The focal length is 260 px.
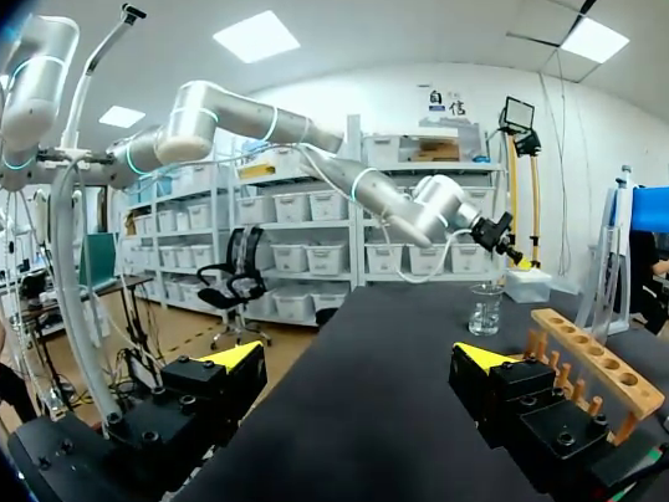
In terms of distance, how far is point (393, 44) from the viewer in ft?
6.027

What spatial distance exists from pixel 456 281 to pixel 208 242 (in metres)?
2.662

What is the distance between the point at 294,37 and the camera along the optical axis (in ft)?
5.613

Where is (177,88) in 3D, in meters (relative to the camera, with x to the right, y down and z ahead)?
(-1.939, -1.921, 2.277)

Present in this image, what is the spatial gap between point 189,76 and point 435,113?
104.92 inches

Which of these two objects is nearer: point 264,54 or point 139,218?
point 264,54

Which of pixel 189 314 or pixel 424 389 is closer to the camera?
pixel 424 389

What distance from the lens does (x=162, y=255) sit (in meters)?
2.767

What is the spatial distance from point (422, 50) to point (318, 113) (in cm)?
125.3

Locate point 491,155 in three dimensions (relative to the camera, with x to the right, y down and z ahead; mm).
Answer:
(1435, -897, 2001)

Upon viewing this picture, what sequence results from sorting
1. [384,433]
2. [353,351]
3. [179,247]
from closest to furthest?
1. [384,433]
2. [353,351]
3. [179,247]

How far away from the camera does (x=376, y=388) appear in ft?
0.977

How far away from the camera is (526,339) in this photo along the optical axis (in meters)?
0.345

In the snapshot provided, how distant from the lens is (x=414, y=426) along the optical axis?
0.218 meters

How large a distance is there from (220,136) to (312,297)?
2.300m

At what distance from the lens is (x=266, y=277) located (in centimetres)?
252.7

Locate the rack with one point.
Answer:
(591, 368)

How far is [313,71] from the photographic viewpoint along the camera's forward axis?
2393 mm
